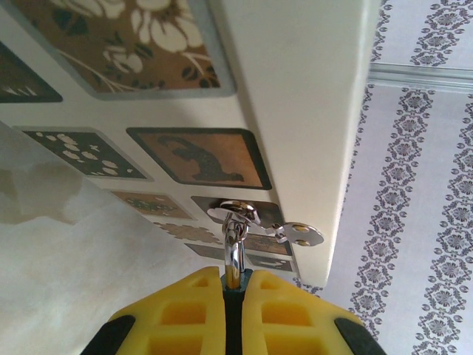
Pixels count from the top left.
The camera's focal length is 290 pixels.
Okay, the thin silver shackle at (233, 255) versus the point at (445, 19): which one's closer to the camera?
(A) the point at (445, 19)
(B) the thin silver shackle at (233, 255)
(B)
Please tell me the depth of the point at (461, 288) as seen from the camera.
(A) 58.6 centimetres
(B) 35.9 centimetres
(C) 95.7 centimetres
(A)
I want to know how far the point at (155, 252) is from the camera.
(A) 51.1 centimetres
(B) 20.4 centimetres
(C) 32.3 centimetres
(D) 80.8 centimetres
(B)
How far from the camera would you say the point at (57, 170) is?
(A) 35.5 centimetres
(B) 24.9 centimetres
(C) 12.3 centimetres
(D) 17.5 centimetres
(C)
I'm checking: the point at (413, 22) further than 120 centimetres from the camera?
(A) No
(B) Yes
(A)
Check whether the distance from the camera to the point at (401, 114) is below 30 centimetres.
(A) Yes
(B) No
(B)
